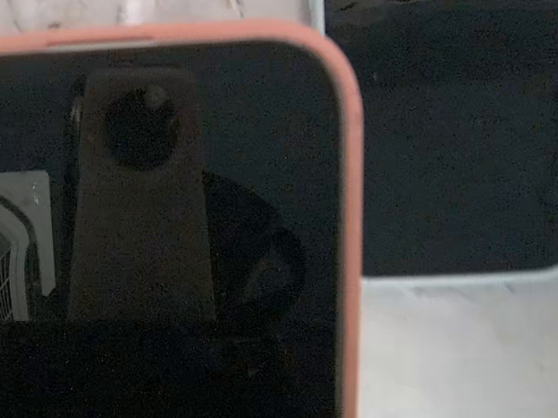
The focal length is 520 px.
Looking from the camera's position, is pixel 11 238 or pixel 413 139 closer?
pixel 11 238

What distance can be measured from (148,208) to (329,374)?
3.7 cm

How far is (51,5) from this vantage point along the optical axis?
0.165 m

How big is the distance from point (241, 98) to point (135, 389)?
0.045 m

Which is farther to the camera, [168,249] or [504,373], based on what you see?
[504,373]

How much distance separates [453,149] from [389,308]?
1.96 inches

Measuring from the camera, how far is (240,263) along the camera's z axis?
81 millimetres

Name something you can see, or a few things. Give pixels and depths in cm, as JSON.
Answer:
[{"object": "mint-cased phone", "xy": [450, 60], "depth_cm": 17.4}]

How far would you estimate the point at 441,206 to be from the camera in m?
0.176

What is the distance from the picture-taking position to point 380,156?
0.172 meters

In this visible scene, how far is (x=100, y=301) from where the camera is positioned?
0.076m

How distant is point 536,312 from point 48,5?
0.598 feet

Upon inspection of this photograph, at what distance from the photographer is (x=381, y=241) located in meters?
0.173

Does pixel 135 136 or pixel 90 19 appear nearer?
pixel 135 136

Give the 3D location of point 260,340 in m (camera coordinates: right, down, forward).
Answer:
(-0.004, 0.019, 0.083)

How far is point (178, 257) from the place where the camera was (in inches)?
3.08

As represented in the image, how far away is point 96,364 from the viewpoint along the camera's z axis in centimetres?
7.7

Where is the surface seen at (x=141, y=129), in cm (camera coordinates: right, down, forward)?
(-2.0, -1.1, 7.4)
